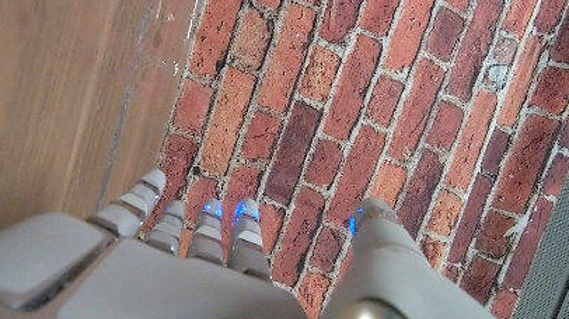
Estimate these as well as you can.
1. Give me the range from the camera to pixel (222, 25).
That's 56.7cm.
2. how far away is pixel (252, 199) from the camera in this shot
Roughly 59.6cm.
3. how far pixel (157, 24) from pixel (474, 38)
Approximately 61.4cm.
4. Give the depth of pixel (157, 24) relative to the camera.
It's about 33.8cm away.
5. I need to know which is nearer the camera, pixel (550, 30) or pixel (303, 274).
Pixel (303, 274) is nearer.
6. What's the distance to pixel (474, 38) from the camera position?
68.8cm, roughly.
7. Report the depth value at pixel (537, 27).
Approximately 72.6cm.
